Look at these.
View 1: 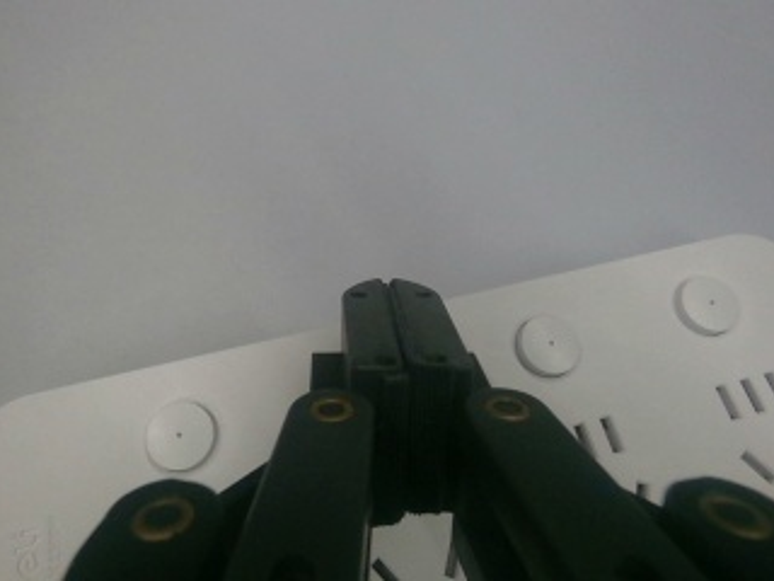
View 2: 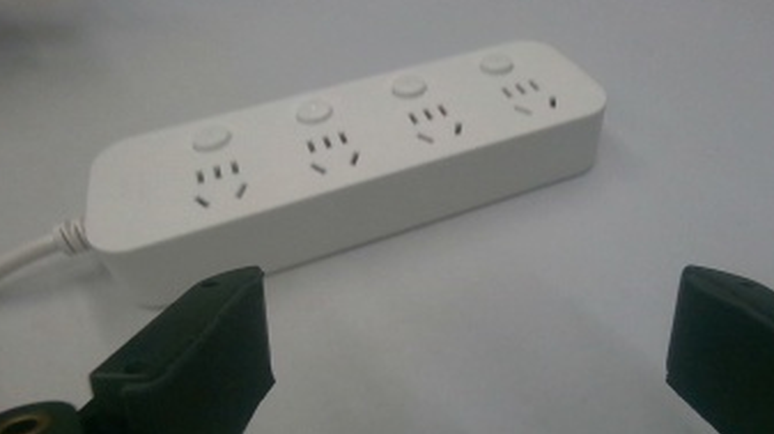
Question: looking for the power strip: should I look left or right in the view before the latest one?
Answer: right

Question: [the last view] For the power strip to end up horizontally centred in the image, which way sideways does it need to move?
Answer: right

